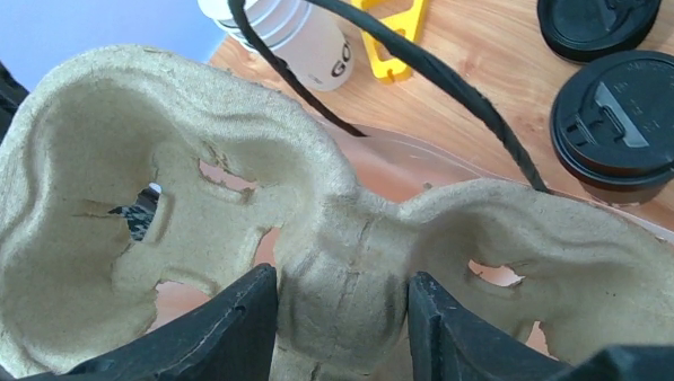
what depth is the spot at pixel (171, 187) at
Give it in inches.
Roughly 6.3 inches from the viewpoint.
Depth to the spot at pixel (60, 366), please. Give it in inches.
The camera is 5.8 inches from the spot at pixel (60, 366).
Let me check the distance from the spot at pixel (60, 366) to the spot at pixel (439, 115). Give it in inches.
It's about 15.6 inches.
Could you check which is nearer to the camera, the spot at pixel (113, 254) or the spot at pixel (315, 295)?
I'd say the spot at pixel (315, 295).
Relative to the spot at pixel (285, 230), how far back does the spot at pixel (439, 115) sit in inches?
It's 12.7 inches deeper.
